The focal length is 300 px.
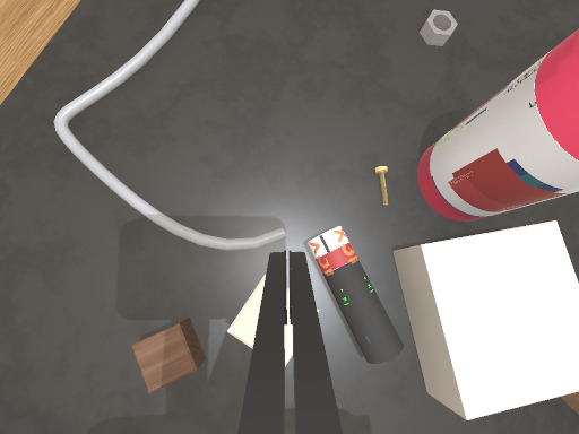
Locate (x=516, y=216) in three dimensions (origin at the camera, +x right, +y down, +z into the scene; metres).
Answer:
(0.144, 0.000, 0.191)

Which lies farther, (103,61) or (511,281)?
(103,61)

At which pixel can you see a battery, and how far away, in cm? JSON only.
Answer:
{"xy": [355, 296], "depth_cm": 15.2}

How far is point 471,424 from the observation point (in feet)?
0.537

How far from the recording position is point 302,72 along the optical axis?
199mm

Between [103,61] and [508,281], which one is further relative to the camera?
[103,61]

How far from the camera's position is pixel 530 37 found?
22.1 cm

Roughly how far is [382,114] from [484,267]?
0.111 meters

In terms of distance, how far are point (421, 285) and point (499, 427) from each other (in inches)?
3.73

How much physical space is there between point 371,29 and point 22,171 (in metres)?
0.238

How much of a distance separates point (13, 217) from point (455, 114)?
27.6cm

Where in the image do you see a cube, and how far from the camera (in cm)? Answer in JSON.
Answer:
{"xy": [169, 355], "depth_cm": 13.7}

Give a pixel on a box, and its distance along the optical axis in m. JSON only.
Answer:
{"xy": [494, 318], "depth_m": 0.142}

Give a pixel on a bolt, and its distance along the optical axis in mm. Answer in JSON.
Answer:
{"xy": [383, 188], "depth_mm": 182}

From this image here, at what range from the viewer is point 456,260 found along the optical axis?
146 mm

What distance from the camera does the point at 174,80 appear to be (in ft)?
0.623

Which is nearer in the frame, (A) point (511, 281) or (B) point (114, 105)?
(A) point (511, 281)

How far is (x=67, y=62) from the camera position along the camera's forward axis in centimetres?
18.6

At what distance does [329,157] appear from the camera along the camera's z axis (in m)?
0.188

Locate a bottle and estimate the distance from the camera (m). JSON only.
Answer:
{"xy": [511, 145], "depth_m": 0.120}

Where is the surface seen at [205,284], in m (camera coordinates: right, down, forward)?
(-0.047, 0.037, 0.167)

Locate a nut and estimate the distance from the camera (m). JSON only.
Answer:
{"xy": [441, 23], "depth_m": 0.212}

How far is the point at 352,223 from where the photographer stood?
0.181 metres
